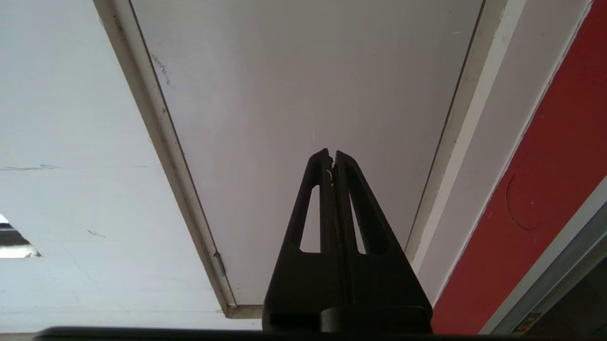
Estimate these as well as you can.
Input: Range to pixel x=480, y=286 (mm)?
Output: 688mm.
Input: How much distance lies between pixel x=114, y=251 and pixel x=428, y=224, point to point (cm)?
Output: About 79.1cm, straight-line.
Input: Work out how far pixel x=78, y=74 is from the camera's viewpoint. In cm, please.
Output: About 48.2cm.
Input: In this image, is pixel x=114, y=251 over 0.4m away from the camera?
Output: yes
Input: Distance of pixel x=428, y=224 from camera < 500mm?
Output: no
